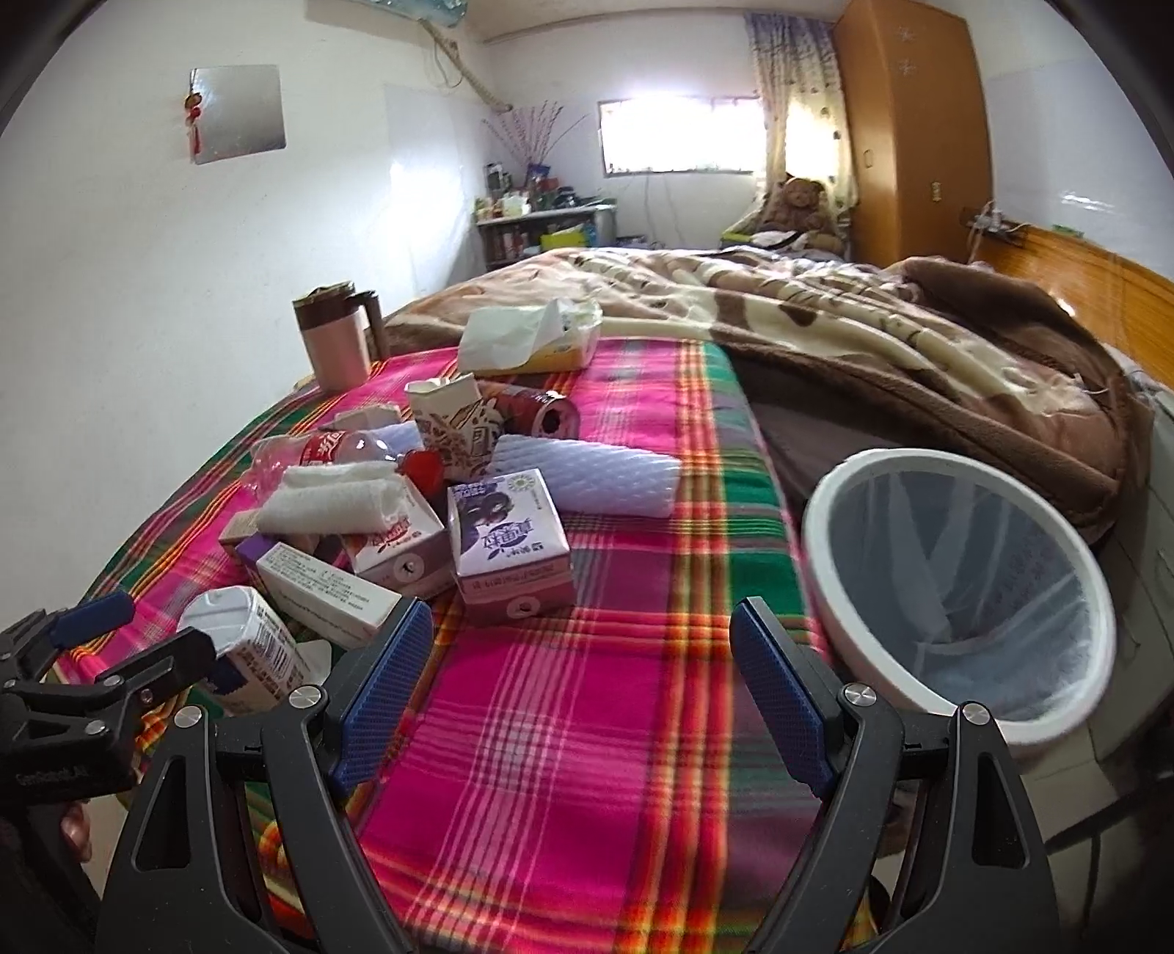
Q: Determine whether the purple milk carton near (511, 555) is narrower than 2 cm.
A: Nope
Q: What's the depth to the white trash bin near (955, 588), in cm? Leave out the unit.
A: 28.2
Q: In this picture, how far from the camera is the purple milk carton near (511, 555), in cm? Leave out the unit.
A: 19.0
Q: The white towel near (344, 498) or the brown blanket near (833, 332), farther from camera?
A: brown blanket
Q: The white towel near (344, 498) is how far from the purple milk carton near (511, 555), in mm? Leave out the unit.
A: 97
